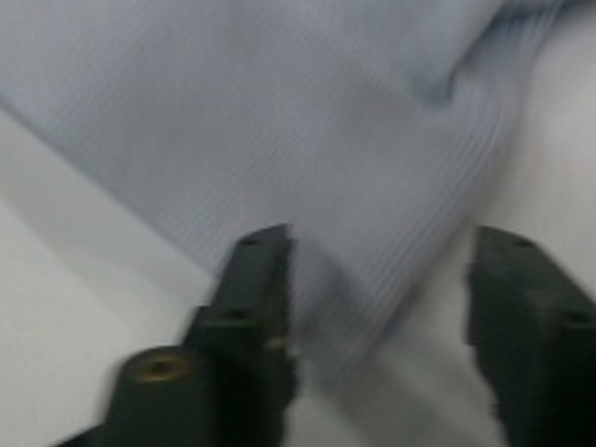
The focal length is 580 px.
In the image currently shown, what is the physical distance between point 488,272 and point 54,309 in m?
0.097

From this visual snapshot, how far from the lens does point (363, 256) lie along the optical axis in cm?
10.4

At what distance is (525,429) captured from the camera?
0.234 ft

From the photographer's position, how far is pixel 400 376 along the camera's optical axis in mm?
114

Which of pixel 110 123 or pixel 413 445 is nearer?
pixel 413 445

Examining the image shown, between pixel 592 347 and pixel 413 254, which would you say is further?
pixel 413 254

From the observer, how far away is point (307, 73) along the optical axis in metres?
0.129

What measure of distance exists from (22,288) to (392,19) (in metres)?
0.110

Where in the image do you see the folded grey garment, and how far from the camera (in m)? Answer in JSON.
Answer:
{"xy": [294, 97], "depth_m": 0.123}

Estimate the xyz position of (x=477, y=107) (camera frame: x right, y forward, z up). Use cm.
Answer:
(4.0, 12.6, 2.5)

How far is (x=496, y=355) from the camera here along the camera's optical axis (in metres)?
0.082

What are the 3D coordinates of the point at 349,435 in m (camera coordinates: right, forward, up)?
(0.010, 0.111, -0.041)

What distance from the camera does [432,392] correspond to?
11.2cm

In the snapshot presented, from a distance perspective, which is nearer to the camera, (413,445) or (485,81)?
(413,445)

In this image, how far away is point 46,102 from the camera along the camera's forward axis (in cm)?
14.8

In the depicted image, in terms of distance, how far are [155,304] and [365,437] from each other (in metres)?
0.054

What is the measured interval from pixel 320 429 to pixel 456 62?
0.281ft

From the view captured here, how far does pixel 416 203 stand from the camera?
4.26 inches
